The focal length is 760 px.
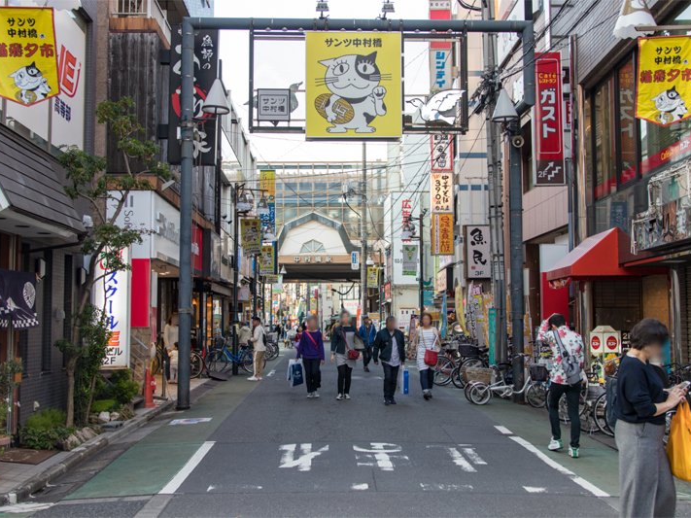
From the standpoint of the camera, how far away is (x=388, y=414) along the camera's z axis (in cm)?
1426

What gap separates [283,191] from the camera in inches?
2936

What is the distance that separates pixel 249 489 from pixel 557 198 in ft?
51.2

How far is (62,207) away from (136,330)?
6.21m

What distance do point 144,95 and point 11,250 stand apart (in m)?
8.43

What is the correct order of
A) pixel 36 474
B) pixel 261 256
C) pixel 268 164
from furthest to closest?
pixel 268 164
pixel 261 256
pixel 36 474

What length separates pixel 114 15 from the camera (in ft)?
61.3

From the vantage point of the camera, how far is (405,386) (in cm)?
1730

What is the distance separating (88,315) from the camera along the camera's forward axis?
1210 centimetres

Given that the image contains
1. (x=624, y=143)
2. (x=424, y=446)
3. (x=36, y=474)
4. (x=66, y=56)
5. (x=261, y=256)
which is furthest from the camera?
(x=261, y=256)

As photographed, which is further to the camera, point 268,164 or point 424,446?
point 268,164

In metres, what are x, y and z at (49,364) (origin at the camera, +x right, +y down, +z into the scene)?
(-5.24, 1.87, 13.36)

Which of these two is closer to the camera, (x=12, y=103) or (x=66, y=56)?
(x=12, y=103)

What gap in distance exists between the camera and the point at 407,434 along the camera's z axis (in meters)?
11.8

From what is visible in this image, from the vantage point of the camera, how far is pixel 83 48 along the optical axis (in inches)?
610

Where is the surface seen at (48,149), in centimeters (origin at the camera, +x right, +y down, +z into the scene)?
(-515, -190, 1310)

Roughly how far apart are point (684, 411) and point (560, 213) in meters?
16.3

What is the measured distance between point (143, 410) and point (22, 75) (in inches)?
318

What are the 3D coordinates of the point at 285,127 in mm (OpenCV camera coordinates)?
(-1196, -2604, 15009)

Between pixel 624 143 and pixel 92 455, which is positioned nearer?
pixel 92 455

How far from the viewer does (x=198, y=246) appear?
27738 millimetres

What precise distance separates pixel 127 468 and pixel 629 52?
12.9 meters

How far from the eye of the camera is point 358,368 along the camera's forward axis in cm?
2925
